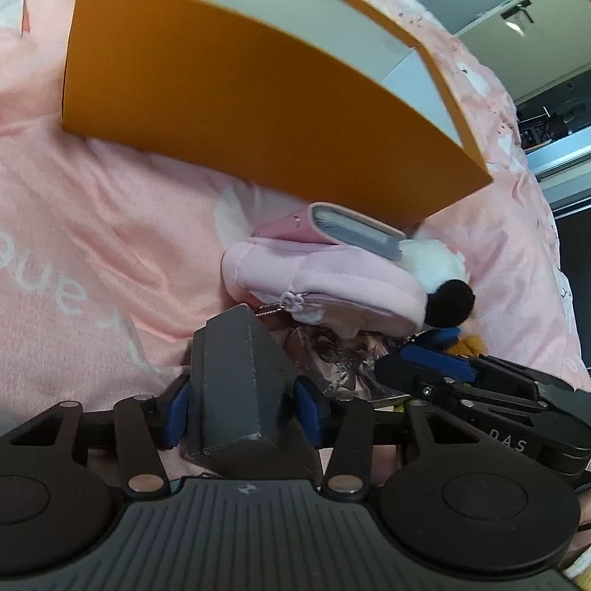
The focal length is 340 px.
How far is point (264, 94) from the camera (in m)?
0.158
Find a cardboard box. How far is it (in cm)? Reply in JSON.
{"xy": [309, 99], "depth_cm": 15.9}
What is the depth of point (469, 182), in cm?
20.4
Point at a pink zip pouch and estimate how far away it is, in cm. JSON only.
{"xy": [345, 288], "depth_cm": 16.8}
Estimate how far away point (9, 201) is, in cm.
11.1
